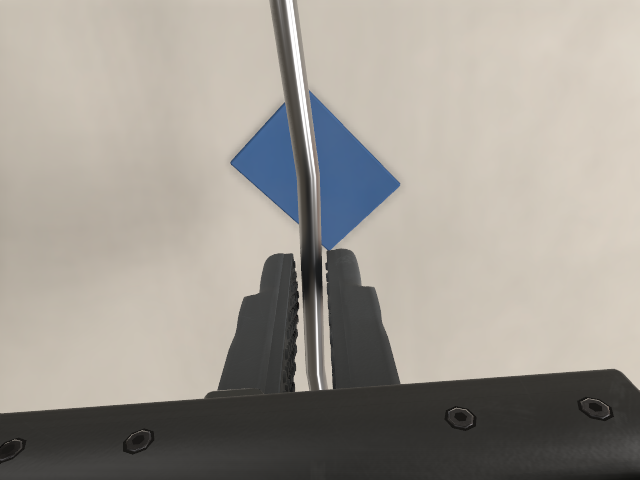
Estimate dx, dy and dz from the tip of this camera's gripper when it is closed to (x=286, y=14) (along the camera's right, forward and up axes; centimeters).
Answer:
(-0.6, -4.3, 7.6)

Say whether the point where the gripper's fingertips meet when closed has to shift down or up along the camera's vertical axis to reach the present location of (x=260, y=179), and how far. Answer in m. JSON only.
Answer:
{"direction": "up", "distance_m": 0.048}

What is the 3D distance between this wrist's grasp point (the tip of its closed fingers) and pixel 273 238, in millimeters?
107

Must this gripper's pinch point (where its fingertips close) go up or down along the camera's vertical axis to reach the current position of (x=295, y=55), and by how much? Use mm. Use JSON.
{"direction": "up", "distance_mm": 66}

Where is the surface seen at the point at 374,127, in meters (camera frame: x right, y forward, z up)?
(0.030, 0.240, 0.063)

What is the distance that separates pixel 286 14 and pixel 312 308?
0.097 metres

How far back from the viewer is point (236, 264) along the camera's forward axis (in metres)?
0.273

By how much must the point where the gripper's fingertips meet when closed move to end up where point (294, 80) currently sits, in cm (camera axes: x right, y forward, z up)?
(-0.5, -3.6, 6.0)

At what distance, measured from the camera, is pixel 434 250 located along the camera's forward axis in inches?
10.71

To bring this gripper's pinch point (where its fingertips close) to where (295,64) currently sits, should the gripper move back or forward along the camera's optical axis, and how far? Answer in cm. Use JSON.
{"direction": "back", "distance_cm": 3.7}

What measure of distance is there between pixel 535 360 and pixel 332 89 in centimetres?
23.6

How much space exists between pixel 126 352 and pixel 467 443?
28.6 centimetres

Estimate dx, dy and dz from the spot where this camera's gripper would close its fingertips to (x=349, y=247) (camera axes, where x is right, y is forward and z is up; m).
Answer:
(0.021, 0.106, 0.008)

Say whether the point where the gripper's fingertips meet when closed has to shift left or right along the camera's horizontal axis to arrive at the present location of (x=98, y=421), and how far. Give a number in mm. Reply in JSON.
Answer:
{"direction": "left", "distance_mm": 34}

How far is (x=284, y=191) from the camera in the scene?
0.824 ft

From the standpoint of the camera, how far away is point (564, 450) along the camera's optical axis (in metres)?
0.060

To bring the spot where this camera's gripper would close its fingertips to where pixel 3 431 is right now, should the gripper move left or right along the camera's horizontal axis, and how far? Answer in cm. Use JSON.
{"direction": "left", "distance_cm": 5.0}

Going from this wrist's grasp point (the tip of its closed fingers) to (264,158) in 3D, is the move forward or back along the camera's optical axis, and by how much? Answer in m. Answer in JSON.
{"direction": "forward", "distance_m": 0.080}

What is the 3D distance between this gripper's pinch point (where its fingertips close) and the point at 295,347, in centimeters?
3.6

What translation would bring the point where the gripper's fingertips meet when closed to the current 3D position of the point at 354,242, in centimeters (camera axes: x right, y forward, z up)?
(2.4, 10.5, 1.2)
